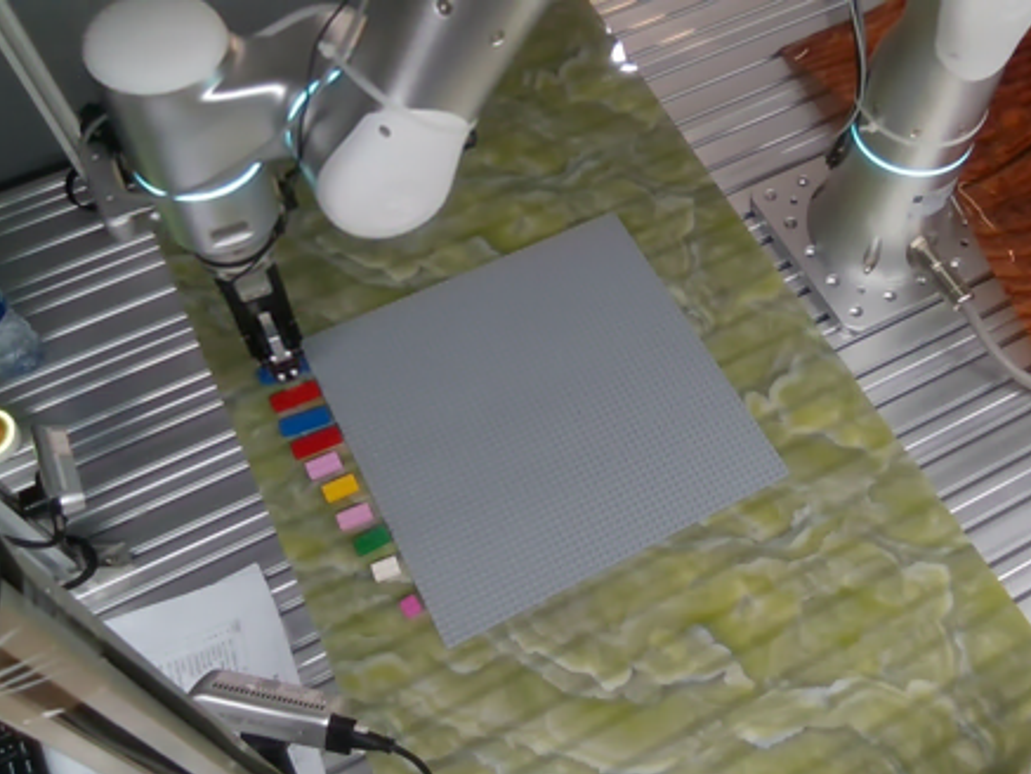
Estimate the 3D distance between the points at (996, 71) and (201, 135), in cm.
68.1
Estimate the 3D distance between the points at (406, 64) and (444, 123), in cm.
4.8
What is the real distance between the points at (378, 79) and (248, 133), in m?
0.134
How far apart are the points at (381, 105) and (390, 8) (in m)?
0.062
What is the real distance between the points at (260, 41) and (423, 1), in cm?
15.4
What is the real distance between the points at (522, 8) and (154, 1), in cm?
25.0
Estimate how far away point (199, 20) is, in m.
0.730
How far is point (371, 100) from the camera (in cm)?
73.5
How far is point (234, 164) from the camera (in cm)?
82.9
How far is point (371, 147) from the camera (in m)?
0.744
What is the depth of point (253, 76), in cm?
76.3
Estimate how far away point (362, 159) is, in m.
0.747
